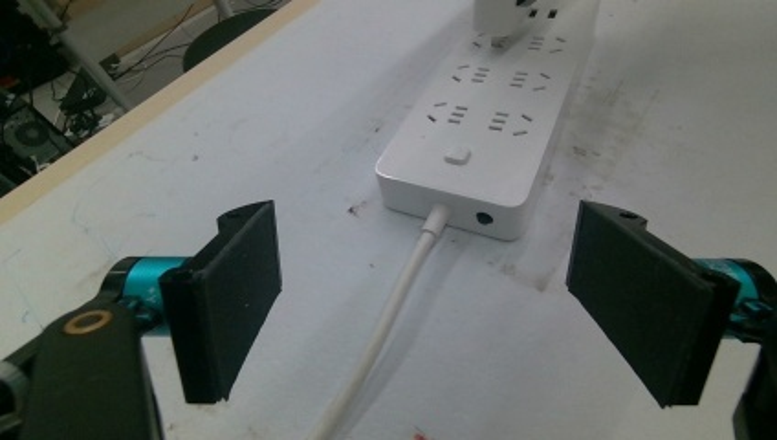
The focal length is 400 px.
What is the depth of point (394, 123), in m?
0.298
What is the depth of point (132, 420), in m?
0.046
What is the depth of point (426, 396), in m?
0.177
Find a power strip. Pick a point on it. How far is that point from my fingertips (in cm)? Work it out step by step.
Where the fingertips would meet: at (422, 246), depth ≈ 11.4 cm
Power strip: at (468, 151), depth ≈ 21.9 cm
Forward = object depth - fingertip depth = 21.9 - 11.4 = 10.5 cm
Right of the fingertips ≈ 3.4 cm
Down from the fingertips ≈ -4.5 cm
Distance = sqrt(forward^2 + right^2 + down^2) = sqrt(10.5^2 + 3.4^2 + (-4.5)^2) = 11.9 cm
